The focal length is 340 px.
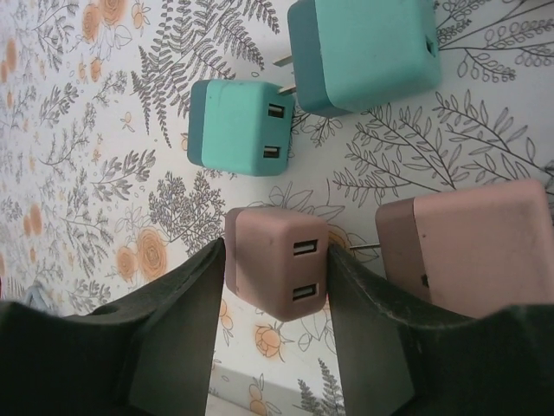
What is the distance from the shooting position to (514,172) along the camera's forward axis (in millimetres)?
107

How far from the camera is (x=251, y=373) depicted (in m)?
0.19

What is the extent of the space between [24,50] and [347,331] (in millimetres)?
472

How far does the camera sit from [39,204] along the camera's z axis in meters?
0.40

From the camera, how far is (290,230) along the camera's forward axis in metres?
0.12

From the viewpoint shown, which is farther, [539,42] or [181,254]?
[181,254]

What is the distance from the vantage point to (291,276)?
0.412 ft

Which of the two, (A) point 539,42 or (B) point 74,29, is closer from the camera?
(A) point 539,42

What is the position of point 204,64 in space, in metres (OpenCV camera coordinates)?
(-0.043, -0.082, 0.195)

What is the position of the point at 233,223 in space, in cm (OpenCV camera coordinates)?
(-1.9, 0.7, 14.4)

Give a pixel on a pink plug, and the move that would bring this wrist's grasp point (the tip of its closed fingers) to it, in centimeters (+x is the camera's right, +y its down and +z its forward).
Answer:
(277, 269), offset (0.1, 0.4, -2.5)

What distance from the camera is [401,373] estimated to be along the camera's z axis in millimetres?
59

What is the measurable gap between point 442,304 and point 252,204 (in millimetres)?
106

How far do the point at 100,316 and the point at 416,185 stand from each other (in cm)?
11.0

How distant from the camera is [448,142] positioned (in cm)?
11.9

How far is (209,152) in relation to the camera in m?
0.16

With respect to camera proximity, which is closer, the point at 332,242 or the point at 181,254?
the point at 332,242

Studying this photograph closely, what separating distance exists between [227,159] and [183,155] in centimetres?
7.5
